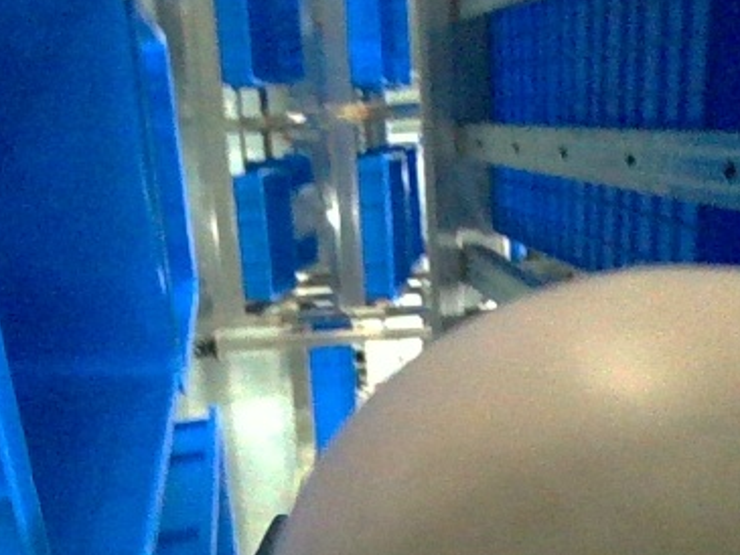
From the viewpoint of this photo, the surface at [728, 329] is 6.8 centimeters away.
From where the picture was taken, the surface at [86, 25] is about 54.2 centimeters away.
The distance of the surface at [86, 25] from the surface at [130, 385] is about 24.9 centimeters.
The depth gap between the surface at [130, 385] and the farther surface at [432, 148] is 42.6 centimeters.
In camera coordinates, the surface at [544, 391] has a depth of 6.6 centimeters.
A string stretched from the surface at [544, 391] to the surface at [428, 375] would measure 1.2 centimeters.
